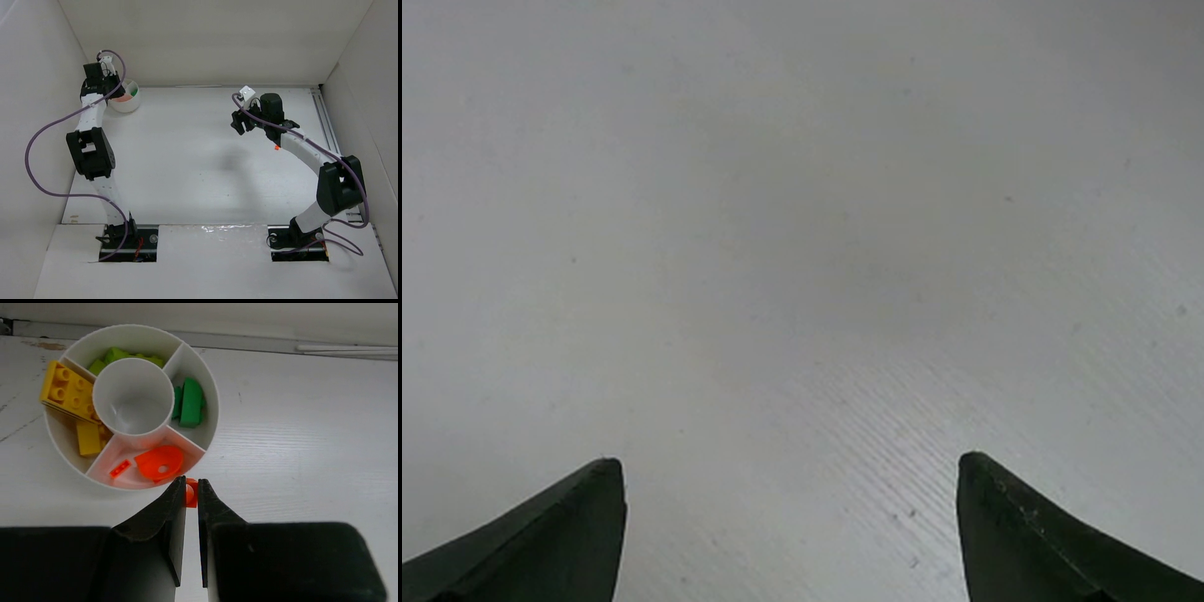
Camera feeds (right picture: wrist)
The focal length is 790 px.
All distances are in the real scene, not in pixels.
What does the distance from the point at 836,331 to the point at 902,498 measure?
0.070 metres

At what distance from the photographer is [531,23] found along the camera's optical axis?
1.139 ft

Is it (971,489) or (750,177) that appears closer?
(971,489)

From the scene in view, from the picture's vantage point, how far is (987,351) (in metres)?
0.315

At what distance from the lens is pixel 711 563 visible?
0.285 metres

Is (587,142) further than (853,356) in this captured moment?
Yes

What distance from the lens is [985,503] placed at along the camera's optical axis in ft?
0.395

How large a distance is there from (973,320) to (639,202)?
0.144 meters

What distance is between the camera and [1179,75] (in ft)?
1.172

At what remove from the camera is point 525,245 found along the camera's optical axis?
0.318 m

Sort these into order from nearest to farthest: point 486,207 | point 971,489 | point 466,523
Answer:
point 971,489 → point 466,523 → point 486,207

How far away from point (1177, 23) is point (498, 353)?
331 millimetres

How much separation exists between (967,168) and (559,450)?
7.96 inches

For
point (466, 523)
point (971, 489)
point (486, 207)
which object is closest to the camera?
point (971, 489)

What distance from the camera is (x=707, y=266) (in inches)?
12.56

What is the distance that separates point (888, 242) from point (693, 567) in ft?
0.493

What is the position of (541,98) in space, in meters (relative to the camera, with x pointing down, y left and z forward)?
(-0.084, 0.109, 0.337)

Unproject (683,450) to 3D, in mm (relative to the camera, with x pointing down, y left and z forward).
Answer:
(57, 45, 297)

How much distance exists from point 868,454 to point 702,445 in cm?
6.4

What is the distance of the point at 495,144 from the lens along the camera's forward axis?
329 mm

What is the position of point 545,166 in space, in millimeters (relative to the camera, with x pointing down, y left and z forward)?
(-55, 105, 328)

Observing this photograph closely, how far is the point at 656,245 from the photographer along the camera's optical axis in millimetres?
321

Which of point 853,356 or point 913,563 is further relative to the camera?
point 853,356
